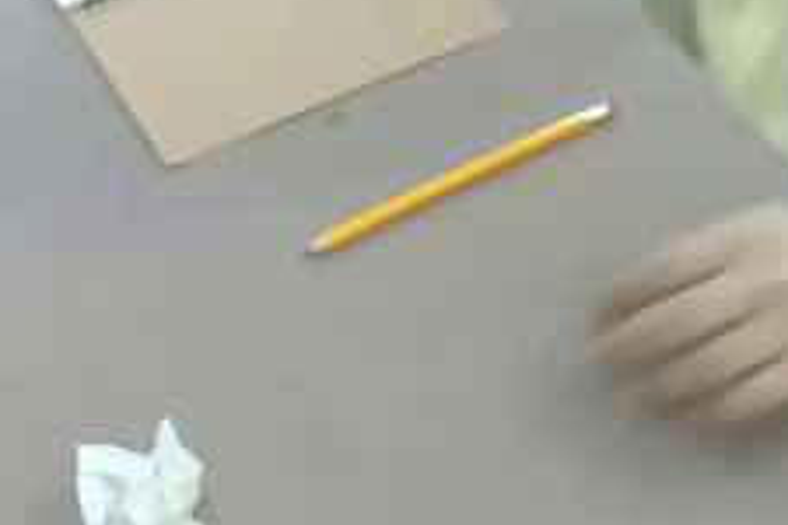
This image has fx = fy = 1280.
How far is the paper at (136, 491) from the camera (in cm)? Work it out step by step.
Physical span ≈ 5.3 cm
Edges: (78, 506), (200, 476)
Span in pixels = √((200 - 78)² + (506 - 476)²) = 126 px
Depth = focal length · physical span / span in pixels = 1280 · 5.3 / 126 = 53.8 cm
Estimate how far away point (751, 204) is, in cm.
61.9
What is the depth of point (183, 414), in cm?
54.6
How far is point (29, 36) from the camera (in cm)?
65.2
